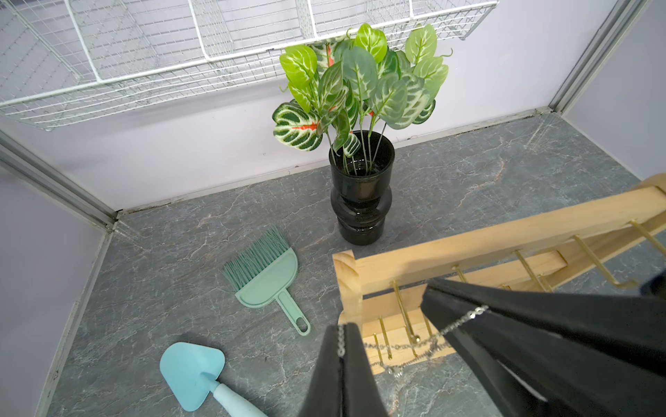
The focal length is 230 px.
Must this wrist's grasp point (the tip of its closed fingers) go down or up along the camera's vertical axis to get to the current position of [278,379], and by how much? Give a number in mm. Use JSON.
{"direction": "down", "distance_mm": 188}

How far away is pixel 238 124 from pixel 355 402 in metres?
0.517

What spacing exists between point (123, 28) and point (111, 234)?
39.5 centimetres

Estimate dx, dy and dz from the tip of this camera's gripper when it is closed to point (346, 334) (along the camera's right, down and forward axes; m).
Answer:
(0.004, -0.006, -0.008)

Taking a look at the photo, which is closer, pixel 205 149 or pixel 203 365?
pixel 203 365

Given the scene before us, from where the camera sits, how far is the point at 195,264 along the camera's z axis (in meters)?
0.456

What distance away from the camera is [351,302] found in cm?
14.0

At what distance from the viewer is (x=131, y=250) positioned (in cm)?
48.8

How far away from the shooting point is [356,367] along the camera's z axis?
0.235 feet

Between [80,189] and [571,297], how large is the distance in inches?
30.83

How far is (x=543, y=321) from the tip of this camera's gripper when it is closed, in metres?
0.074

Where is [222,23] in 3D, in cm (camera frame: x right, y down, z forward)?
(-16.5, -24.8, 34.0)

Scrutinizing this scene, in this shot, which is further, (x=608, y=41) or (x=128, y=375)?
(x=608, y=41)

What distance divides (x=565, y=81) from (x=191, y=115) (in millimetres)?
897

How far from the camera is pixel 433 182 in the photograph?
0.516 meters

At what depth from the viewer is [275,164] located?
0.577 m

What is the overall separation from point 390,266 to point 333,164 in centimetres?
20.6

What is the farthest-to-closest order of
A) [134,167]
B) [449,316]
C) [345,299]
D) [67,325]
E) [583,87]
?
[583,87]
[134,167]
[67,325]
[345,299]
[449,316]

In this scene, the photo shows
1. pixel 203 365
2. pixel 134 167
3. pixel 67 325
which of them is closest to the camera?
pixel 203 365

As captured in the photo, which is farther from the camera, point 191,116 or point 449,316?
point 191,116

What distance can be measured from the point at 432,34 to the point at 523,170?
398 mm

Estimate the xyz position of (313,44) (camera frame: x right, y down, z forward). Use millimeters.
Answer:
(-24, -159, 247)

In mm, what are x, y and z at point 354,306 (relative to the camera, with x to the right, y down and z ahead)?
(12, 58, 144)

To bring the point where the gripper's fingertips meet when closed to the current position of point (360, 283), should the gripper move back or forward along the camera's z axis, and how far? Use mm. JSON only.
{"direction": "forward", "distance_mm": 31}

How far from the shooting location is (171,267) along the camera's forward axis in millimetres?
458

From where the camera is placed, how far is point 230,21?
36.3 cm

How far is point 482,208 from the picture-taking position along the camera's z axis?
18.50 inches
